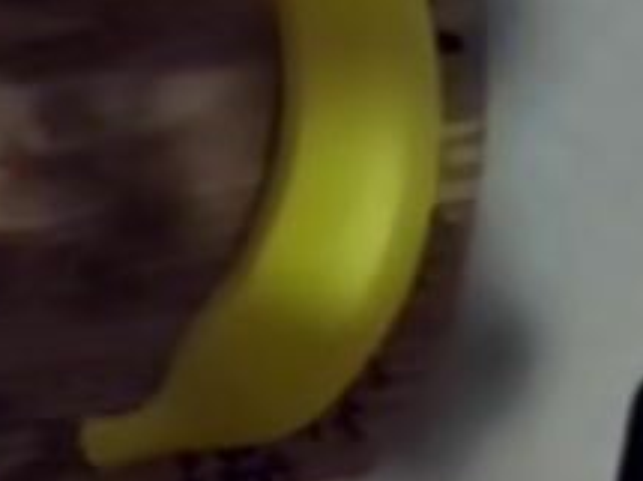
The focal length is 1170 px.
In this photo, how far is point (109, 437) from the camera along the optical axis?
241 millimetres

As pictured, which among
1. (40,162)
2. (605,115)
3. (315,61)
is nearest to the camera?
(315,61)

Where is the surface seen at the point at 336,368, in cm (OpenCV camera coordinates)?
(0.3, 2.5, 22.9)

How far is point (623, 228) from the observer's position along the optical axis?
272 millimetres

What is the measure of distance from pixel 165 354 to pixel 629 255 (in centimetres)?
11.1

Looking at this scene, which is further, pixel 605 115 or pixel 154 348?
pixel 605 115

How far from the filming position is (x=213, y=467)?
0.245 meters

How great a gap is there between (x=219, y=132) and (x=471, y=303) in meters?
0.069

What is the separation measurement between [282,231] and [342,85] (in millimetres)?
31

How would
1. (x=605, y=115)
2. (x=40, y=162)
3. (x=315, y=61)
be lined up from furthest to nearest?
(x=605, y=115), (x=40, y=162), (x=315, y=61)

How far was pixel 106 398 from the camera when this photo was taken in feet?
0.811

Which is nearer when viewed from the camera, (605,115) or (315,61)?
(315,61)

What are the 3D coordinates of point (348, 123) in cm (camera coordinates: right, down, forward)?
(0.5, -2.3, 22.4)

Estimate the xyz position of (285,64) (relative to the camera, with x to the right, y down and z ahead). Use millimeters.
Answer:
(-7, -36, 234)

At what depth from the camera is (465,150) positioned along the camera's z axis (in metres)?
0.255

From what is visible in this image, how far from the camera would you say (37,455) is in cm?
24.4

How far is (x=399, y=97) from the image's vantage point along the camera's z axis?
22.5 centimetres

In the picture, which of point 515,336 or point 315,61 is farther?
point 515,336

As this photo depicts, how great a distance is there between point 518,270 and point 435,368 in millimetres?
30

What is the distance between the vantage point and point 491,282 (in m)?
0.266

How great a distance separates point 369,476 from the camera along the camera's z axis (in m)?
0.260

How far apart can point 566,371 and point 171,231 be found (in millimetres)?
97
